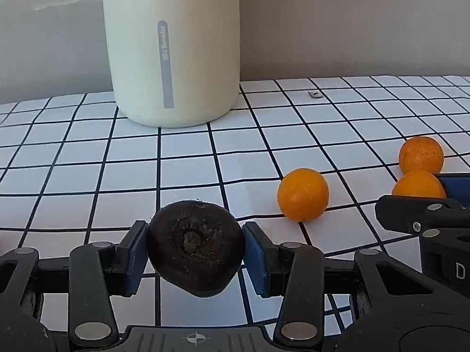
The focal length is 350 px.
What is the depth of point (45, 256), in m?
0.20
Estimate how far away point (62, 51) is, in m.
0.42
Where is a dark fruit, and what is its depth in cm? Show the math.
Location: (195, 254)
Endpoints: (150, 220), (238, 268)
Size in pixels = sqrt((238 - 150)^2 + (268 - 220)^2) = 100 px
True size ≈ 4.0 cm
Distance from the camera = focal length * true size / size in pixels = 350 * 4.0 / 100 = 14.0 cm
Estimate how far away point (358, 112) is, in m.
0.35
